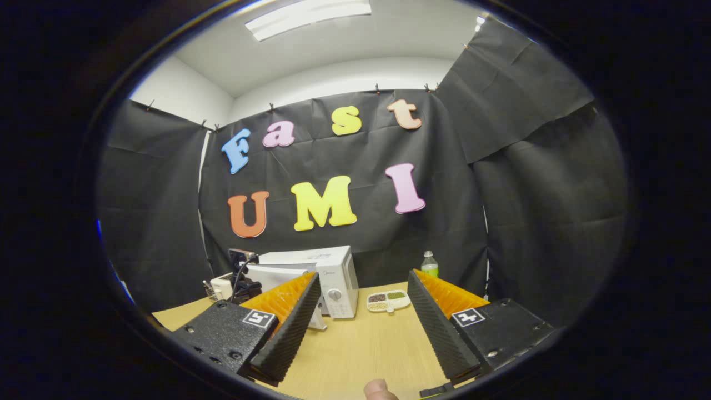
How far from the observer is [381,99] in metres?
1.078

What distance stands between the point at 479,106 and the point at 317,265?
3.694ft

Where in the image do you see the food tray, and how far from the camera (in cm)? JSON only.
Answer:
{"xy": [387, 300], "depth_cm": 58.7}

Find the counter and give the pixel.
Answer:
[355, 355]

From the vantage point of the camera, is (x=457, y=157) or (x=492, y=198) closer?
(x=492, y=198)

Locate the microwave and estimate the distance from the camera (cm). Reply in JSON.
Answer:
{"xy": [337, 280], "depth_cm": 49.3}

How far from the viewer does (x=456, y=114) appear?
34.31 inches

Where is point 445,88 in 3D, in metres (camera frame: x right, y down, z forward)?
(0.616, -0.902, 0.868)

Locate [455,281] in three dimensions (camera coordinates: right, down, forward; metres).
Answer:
(0.576, 0.521, 0.833)

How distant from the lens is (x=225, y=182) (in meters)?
0.997

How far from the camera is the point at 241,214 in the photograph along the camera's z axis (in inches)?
38.71

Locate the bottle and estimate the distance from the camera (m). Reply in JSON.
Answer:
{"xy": [427, 264], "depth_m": 0.556}

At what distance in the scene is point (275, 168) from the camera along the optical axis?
1.024 metres

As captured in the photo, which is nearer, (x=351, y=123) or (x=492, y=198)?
(x=492, y=198)

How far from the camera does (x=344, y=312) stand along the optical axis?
481 mm

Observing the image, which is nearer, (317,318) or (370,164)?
(317,318)

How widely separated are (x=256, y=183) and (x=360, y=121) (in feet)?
2.664

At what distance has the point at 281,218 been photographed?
3.269ft

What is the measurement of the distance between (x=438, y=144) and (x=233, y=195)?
4.548 ft

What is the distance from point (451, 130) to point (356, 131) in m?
0.619

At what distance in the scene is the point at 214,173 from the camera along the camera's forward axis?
992 mm
